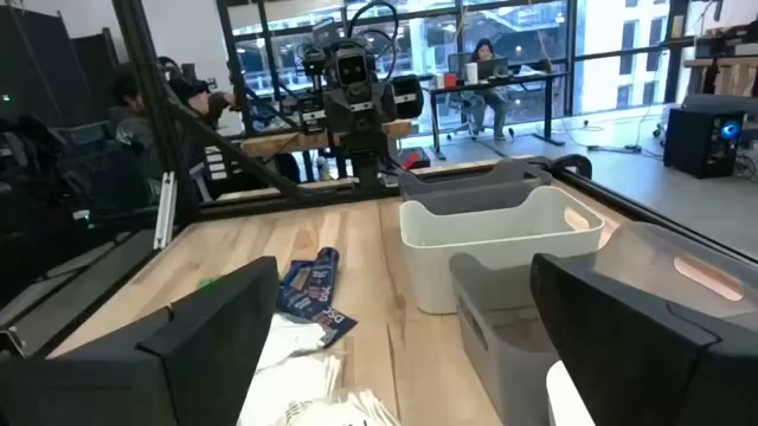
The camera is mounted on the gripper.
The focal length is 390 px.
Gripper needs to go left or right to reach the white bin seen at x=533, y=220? It's right for the white bin seen at x=533, y=220.
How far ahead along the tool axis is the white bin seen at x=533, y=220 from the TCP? It's 35.7 cm.
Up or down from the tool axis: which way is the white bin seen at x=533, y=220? Go down.
